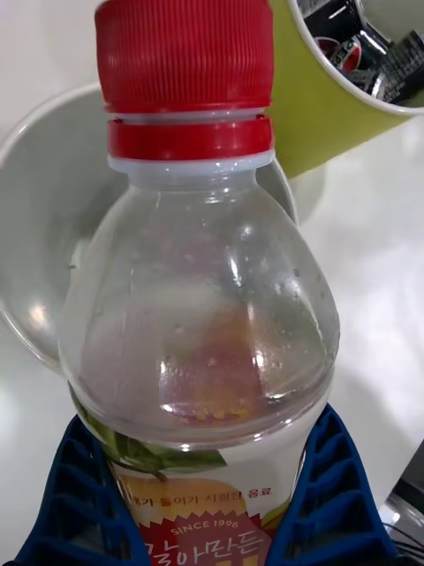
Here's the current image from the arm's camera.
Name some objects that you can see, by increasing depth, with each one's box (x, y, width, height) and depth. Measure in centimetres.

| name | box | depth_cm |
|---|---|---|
| green bucket | [269, 0, 155, 178] | 32.2 |
| black can | [378, 31, 46, 73] | 32.5 |
| black can | [305, 0, 60, 43] | 33.4 |
| black can | [328, 30, 60, 43] | 36.9 |

